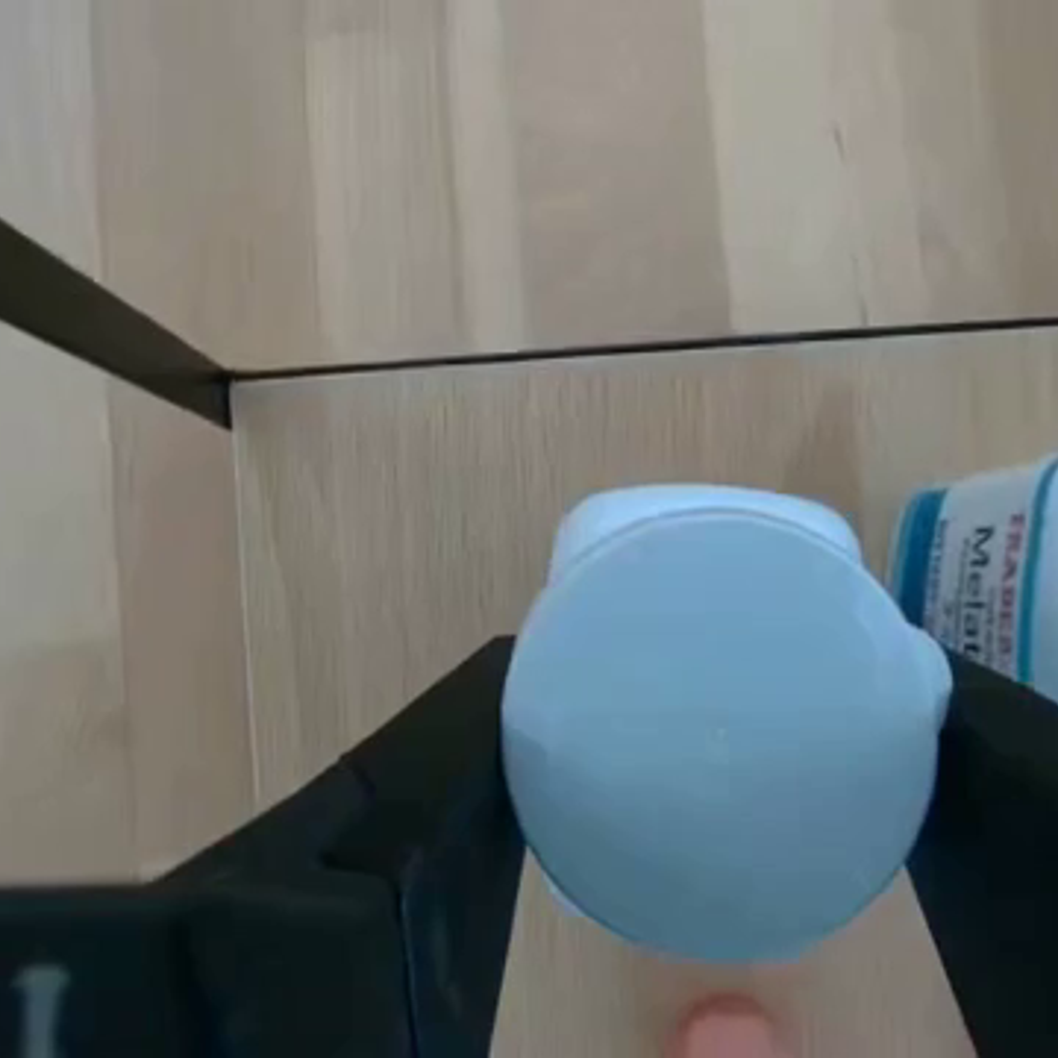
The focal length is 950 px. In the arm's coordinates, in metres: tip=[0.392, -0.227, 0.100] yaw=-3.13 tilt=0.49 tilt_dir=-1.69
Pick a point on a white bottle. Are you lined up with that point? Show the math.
White bottle: at (715, 747)
Where the gripper would land: (697, 683)
Gap right in the picture ≈ -0.003 m
Gap up in the picture ≈ -0.004 m
Picture right, in the arm's axes = (cos(yaw), sin(yaw)) = (cos(-3.13), sin(-3.13)) = (-1.000, -0.012)
Picture up, in the arm's axes = (-sin(yaw), cos(yaw)) = (0.012, -1.000)
Move = gap right × picture right + gap up × picture up = -0.003 × (-1.000, -0.012) + (-0.004) × (0.012, -1.000) = (0.003, 0.004) m
Target = tip + move = (0.392, -0.227) + (0.003, 0.004) = (0.395, -0.223) m
Distance to move = √(0.003² + 0.004²) = 0.005 m
Lined up (within 0.02 m)? 0.005 < 0.02, so yes
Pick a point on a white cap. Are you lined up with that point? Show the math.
White cap: at (556, 794)
Where the gripper would land: (697, 683)
Gap right in the picture ≈ -0.016 m
Gap up in the picture ≈ -0.009 m
Picture right, in the arm's axes = (cos(yaw), sin(yaw)) = (cos(-3.13), sin(-3.13)) = (-1.000, -0.012)
Picture up, in the arm's axes = (-sin(yaw), cos(yaw)) = (0.012, -1.000)
Move = gap right × picture right + gap up × picture up = -0.016 × (-1.000, -0.012) + (-0.009) × (0.012, -1.000) = (0.016, 0.009) m
Target = tip + move = (0.392, -0.227) + (0.016, 0.009) = (0.408, -0.218) m
Distance to move = √(0.016² + 0.009²) = 0.018 m
Lined up (within 0.02 m)? 0.018 < 0.02, so yes
